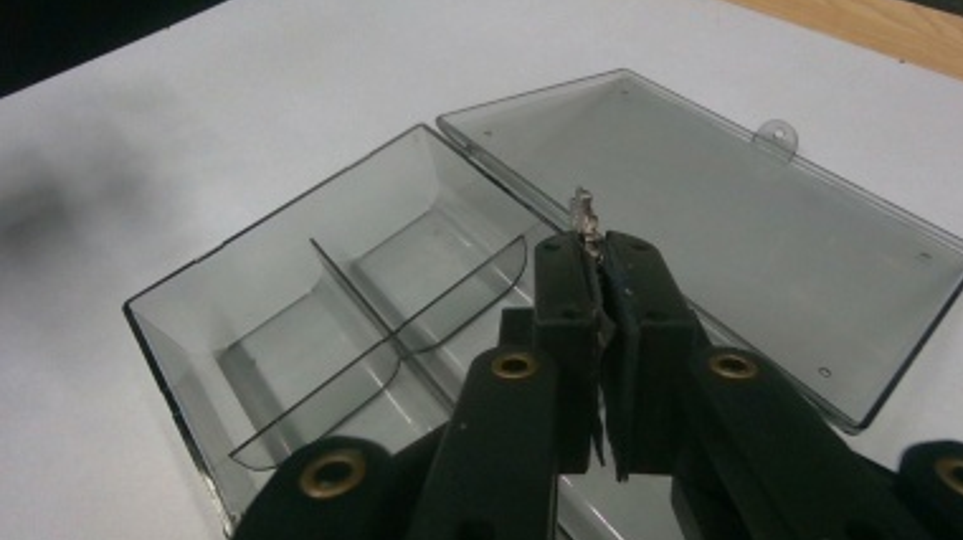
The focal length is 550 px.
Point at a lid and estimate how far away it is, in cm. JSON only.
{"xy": [822, 277], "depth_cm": 21.0}
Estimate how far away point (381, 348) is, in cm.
18.5
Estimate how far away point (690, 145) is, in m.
0.26
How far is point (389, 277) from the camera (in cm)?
23.1
